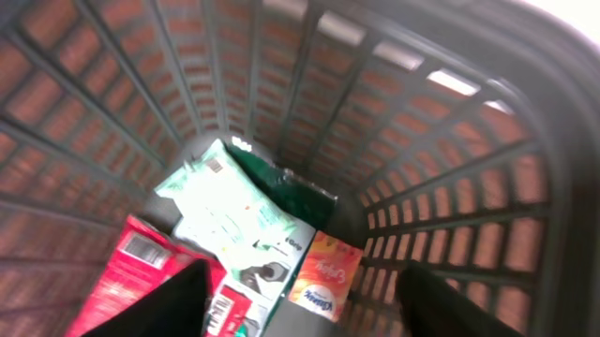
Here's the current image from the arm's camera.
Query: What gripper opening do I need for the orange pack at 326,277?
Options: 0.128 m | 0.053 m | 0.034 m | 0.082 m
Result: 0.053 m
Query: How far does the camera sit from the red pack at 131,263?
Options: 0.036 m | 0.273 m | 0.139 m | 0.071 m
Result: 0.273 m
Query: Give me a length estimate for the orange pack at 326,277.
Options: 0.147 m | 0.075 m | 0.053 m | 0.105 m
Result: 0.075 m
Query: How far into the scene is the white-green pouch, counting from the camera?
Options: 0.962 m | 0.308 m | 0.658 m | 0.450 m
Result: 0.308 m
